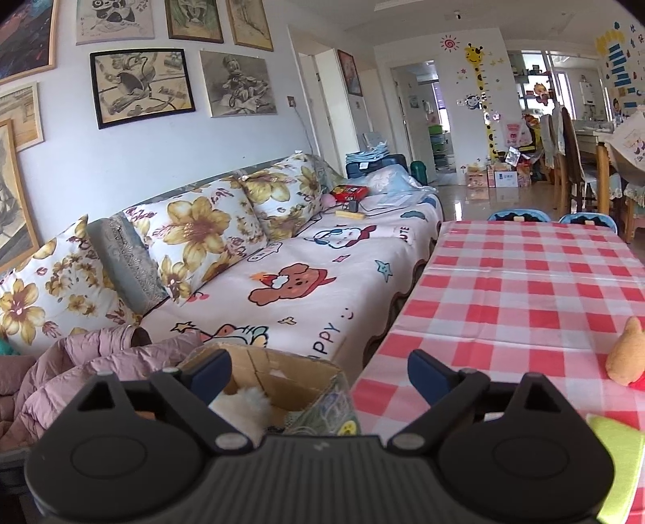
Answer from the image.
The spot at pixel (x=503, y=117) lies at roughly 278 cm from the camera.
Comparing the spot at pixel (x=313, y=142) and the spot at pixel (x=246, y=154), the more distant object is the spot at pixel (x=313, y=142).
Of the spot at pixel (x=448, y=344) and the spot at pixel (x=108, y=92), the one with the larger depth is the spot at pixel (x=108, y=92).
